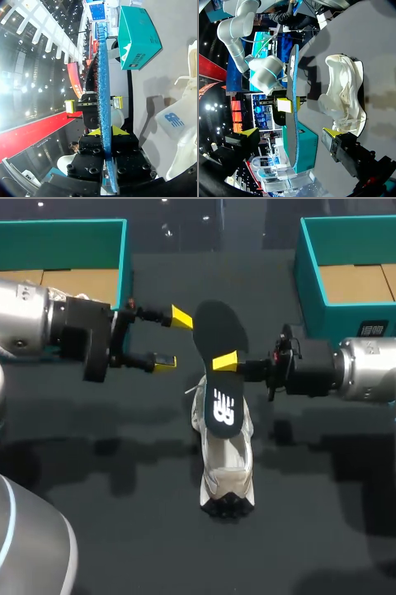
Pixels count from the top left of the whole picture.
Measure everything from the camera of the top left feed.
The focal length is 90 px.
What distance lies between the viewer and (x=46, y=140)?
15.425 ft

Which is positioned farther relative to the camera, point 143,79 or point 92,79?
point 92,79

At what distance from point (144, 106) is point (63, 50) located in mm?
7275

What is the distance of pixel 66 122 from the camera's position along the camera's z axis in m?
6.240

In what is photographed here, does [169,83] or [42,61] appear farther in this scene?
[42,61]

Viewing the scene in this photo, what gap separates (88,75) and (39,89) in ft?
12.708

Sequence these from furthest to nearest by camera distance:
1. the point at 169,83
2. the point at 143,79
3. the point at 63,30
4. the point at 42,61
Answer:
the point at 63,30 > the point at 42,61 > the point at 143,79 > the point at 169,83

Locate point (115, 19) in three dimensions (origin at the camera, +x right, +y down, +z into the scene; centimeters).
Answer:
(93.3, -516.0, 389.2)

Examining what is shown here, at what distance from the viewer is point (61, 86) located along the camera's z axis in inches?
244.64

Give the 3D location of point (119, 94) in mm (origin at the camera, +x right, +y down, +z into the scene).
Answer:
(601, -113, 2484)

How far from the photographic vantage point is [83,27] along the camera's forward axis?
613.7cm

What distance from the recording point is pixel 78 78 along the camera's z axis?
6427 millimetres

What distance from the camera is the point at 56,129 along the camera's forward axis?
5284mm

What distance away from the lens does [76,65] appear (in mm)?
6471

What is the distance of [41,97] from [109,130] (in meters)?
5.837

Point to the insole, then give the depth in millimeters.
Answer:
[103,81], 66 millimeters

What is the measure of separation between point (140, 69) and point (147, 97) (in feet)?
0.729

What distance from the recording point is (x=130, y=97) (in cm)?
244.4
